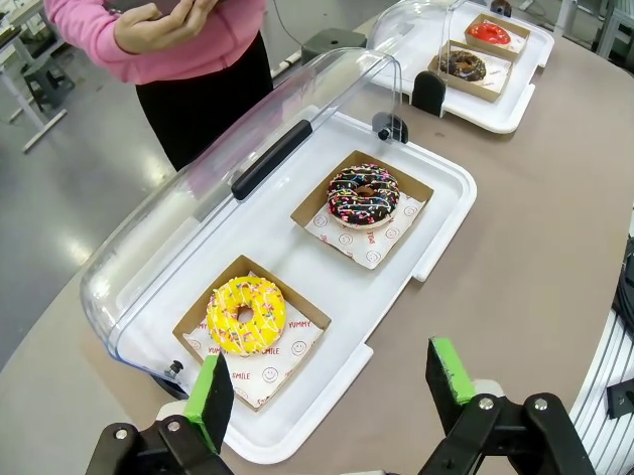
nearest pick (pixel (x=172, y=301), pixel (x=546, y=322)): Pixel (x=546, y=322).
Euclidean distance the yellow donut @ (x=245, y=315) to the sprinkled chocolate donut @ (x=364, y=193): 0.210m.
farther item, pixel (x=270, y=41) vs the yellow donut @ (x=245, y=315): Pixel (x=270, y=41).
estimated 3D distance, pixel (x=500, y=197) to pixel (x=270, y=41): 2.333m.
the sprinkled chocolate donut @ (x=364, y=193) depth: 0.456m.
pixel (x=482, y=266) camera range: 0.433m.
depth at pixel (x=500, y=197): 0.478m.
